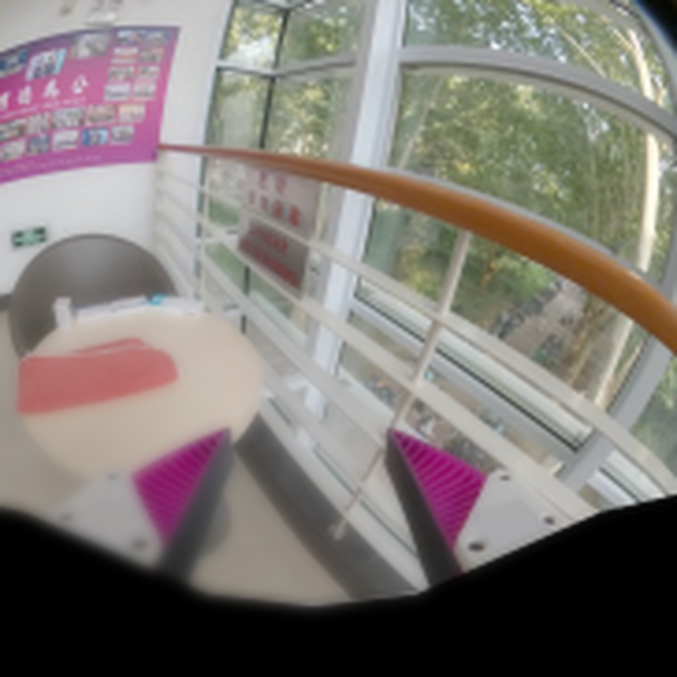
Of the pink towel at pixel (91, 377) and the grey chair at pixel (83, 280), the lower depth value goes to the pink towel.
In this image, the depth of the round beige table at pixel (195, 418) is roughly 55.1 centimetres.
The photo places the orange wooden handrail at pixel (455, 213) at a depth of 44.6 centimetres.
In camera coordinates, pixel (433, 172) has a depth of 154.0 centimetres.
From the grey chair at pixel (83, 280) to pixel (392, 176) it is 134.8 centimetres.
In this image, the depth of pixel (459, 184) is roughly 146.1 centimetres.
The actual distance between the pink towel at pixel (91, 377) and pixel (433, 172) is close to 174.1 centimetres.
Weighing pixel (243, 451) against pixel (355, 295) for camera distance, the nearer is pixel (243, 451).
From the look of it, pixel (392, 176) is 53.2 centimetres from the camera.
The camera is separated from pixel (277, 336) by 98.4 centimetres.
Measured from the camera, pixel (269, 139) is 247.6 centimetres away.
